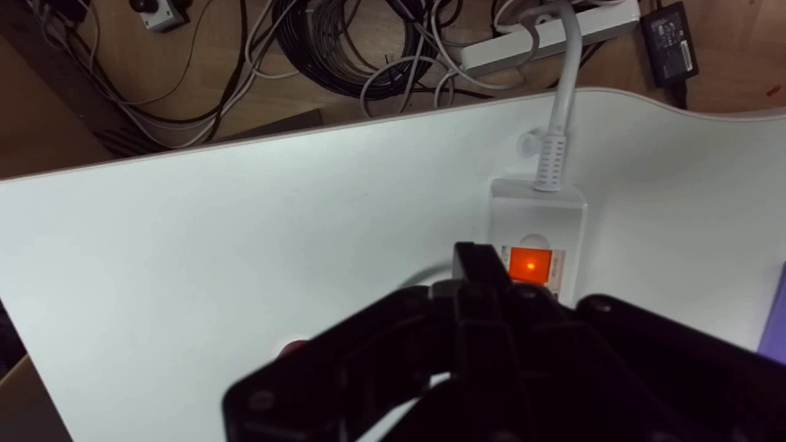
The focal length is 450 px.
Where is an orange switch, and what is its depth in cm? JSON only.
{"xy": [530, 259], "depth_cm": 24.3}
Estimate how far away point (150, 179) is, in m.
0.31
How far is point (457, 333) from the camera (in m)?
0.10
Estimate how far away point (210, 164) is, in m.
0.30
